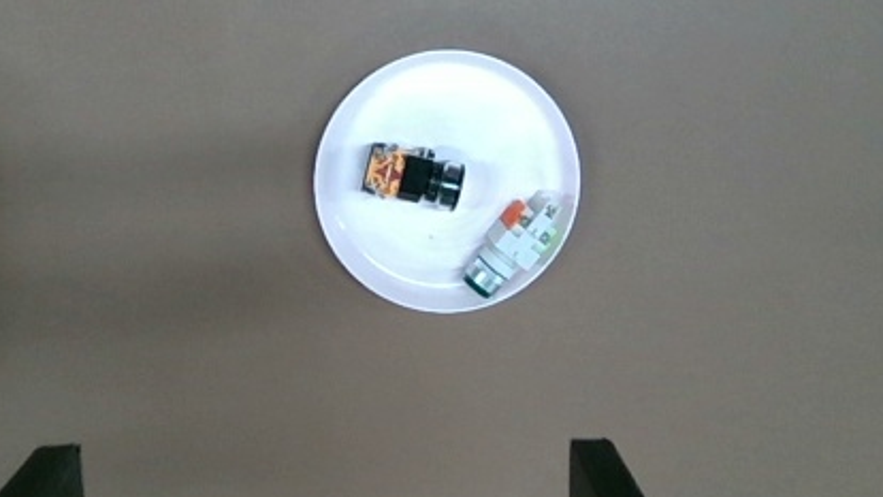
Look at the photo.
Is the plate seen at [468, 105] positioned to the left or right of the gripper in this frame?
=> right
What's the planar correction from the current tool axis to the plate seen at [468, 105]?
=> right 7.7 centimeters and up 4.7 centimeters
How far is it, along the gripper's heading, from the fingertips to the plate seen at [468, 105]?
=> approx. 42.5 centimeters
